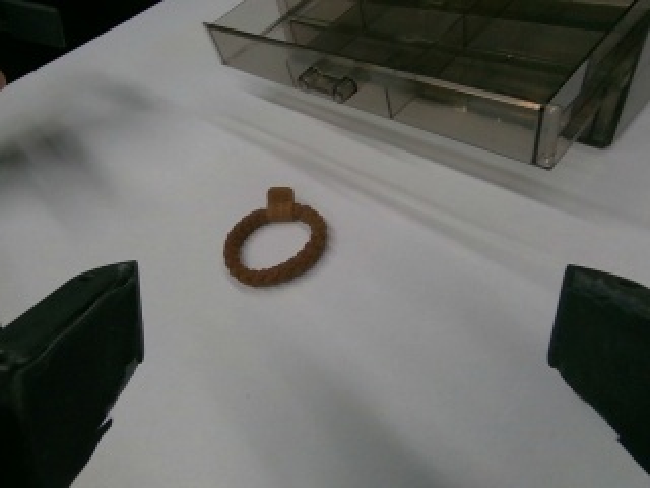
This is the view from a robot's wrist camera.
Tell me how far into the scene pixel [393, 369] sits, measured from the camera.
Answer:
17.5cm
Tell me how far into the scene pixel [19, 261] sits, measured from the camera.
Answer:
27.2cm
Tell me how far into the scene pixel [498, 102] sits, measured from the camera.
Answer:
17.2cm
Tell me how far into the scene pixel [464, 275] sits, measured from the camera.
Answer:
19.5cm
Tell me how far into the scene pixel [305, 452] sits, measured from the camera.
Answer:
16.1cm
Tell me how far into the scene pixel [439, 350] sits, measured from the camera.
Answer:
17.5cm
